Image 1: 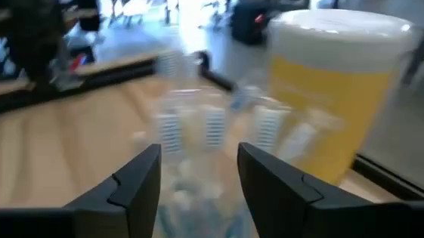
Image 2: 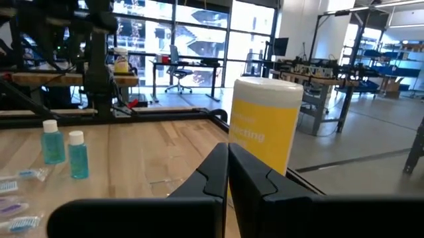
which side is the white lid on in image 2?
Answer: left
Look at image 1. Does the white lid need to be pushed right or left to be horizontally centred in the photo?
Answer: left
